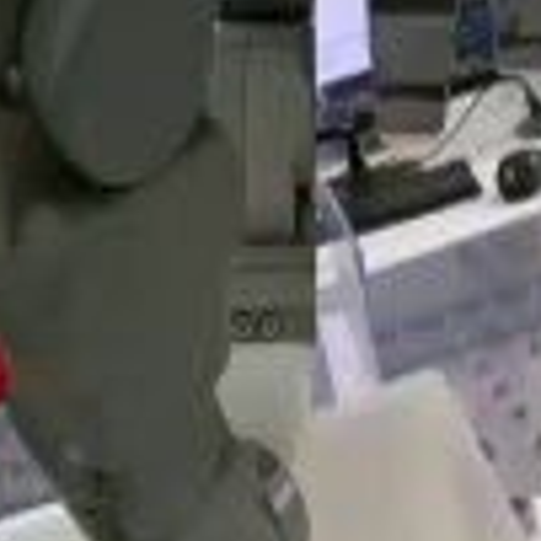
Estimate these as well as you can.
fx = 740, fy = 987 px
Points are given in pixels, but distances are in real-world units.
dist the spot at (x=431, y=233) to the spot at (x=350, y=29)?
~14.8 inches.
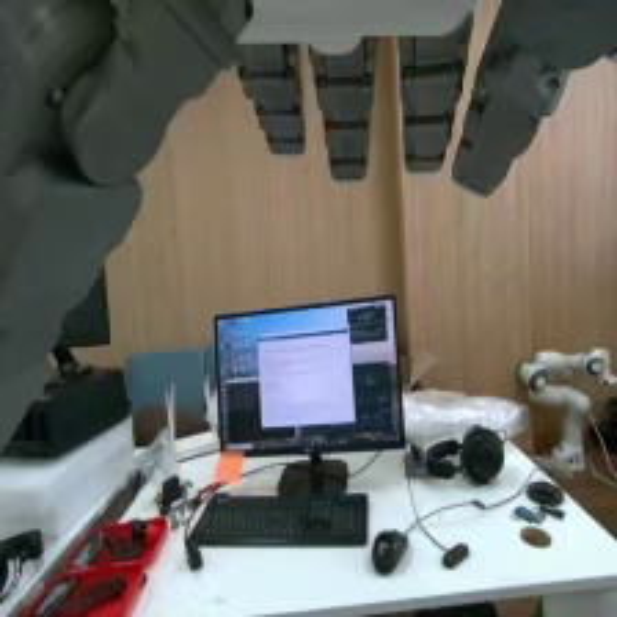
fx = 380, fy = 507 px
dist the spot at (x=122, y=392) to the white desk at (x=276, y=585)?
~32.2 inches.
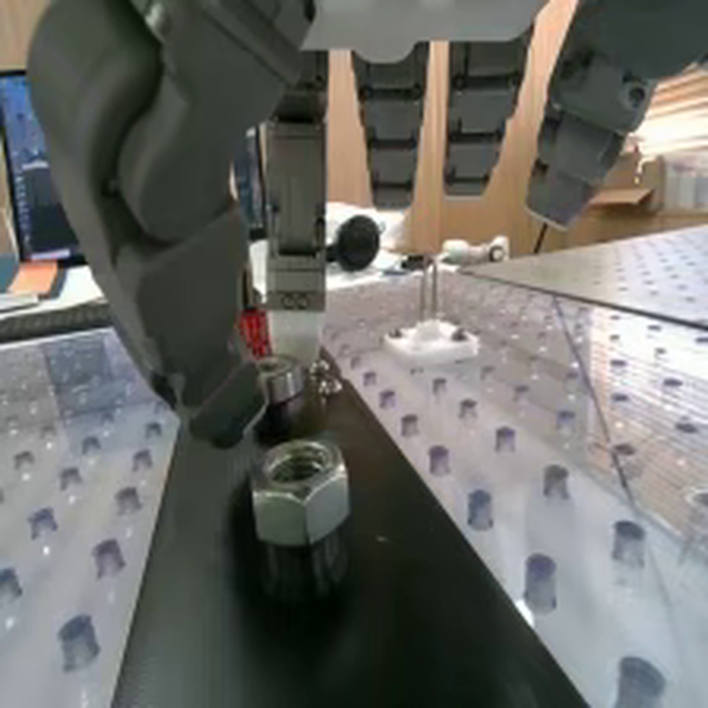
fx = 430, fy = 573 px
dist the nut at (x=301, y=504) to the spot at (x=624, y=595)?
~2.6 inches.
